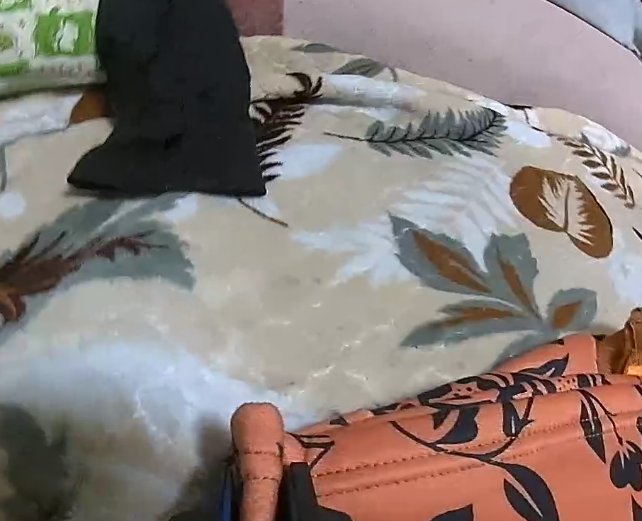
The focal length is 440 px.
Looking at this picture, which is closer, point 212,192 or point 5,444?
point 5,444

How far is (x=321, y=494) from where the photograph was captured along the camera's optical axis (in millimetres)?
108

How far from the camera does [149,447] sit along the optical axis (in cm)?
10.5

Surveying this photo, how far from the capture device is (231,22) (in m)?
0.346

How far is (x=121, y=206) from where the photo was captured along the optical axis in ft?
0.735

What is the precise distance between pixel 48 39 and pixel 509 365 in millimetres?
355

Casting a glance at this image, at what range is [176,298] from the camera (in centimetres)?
16.0

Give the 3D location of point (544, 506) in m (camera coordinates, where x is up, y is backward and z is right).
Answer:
(-0.076, -0.116, 0.080)

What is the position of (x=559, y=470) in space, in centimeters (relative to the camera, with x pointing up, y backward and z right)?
(-6.8, -12.8, 9.0)

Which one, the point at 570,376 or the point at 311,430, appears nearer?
the point at 311,430

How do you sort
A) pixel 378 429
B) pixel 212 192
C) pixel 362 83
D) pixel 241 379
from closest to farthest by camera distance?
pixel 378 429 → pixel 241 379 → pixel 212 192 → pixel 362 83

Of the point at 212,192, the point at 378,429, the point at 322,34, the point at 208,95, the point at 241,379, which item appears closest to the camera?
the point at 378,429

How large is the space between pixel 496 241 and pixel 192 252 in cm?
20.0

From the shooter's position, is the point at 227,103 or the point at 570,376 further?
the point at 227,103

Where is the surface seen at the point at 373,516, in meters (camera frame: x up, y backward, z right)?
(-0.070, -0.105, 0.017)

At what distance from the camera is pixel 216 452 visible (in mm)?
117

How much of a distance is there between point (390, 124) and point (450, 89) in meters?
0.133

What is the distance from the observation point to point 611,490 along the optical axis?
126mm

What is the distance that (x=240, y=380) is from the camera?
157 millimetres

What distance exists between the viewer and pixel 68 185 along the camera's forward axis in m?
0.238

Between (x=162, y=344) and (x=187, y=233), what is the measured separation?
0.273 ft

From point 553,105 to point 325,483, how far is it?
0.575 metres
